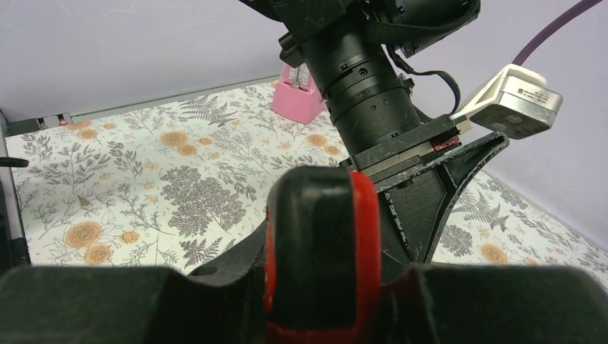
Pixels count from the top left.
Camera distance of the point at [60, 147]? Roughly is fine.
Roughly 50 cm.
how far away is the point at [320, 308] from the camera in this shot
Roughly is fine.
The depth is 6 cm.
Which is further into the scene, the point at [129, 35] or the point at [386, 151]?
Looks like the point at [129, 35].
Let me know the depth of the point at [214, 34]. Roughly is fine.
That's 71 cm.
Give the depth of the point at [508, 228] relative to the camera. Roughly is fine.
Roughly 51 cm.
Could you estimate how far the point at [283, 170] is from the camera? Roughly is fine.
About 54 cm.
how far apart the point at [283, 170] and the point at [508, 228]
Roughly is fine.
I'd say 39 cm.
